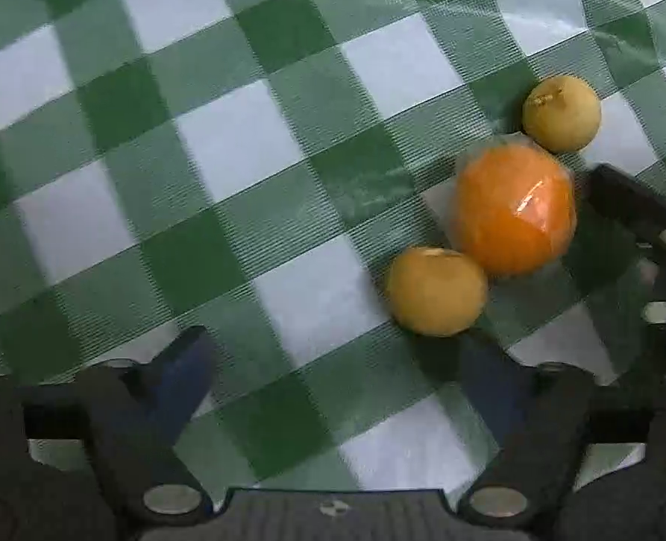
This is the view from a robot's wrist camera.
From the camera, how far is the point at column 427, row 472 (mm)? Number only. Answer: 161
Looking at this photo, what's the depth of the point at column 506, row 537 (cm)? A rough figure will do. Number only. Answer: 6
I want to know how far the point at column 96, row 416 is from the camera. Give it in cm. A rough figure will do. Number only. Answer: 8
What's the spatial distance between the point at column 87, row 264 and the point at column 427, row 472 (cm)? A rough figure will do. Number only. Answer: 12
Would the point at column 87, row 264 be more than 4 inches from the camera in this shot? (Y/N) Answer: Y.
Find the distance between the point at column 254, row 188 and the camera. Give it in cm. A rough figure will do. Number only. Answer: 17
